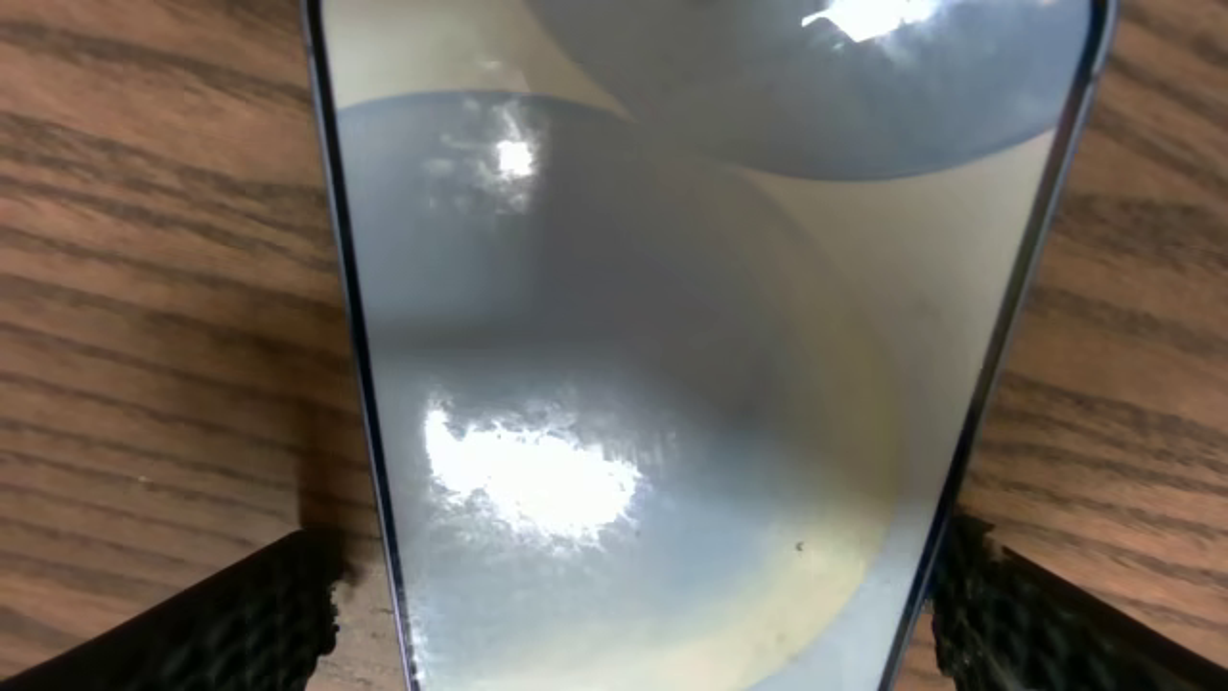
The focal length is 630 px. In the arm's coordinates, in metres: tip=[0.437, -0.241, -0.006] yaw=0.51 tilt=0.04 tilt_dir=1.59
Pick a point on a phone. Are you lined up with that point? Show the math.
Phone: pixel (693, 204)
Where the gripper would land: (609, 566)
Error right in the picture ≈ 0.009 m
Error up in the picture ≈ 0.056 m
Picture right, in the arm's axes = (cos(yaw), sin(yaw)) = (cos(0.51), sin(0.51)) = (0.873, 0.488)
Picture up, in the arm's axes = (-sin(yaw), cos(yaw)) = (-0.488, 0.873)
Move = error right × picture right + error up × picture up = 0.009 × (0.873, 0.488) + 0.056 × (-0.488, 0.873) = (-0.019, 0.053) m
New position = tip + move = (0.437, -0.241) + (-0.019, 0.053) = (0.418, -0.188) m
Distance to move = √((-0.019)² + 0.053²) = 0.056 m
Lined up (within 0.02 m)? 0.056 ≥ 0.02, so no
